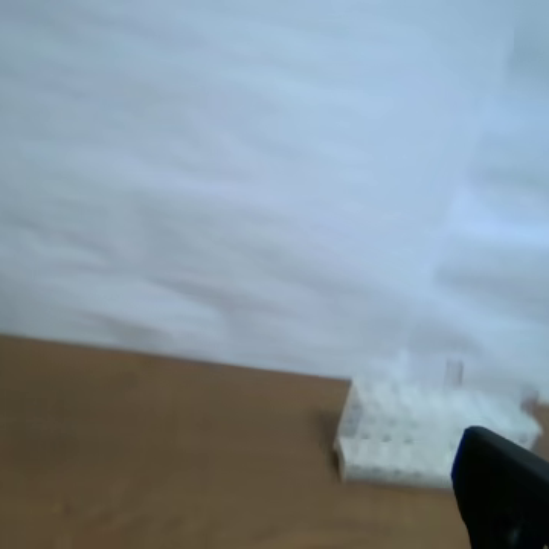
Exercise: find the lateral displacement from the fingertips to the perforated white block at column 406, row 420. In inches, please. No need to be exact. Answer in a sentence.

Measured sideways from the fingers, the position of the perforated white block at column 406, row 420 is 7 inches right.

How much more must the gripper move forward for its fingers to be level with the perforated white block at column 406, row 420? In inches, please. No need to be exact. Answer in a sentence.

The perforated white block at column 406, row 420 lies ahead of the gripper tips, along the gripper axis, by 12 inches.

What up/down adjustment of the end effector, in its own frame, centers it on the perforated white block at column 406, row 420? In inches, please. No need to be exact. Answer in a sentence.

In the gripper's own frame, the vertical correction needed to align with the perforated white block at column 406, row 420 is 10 inches down.

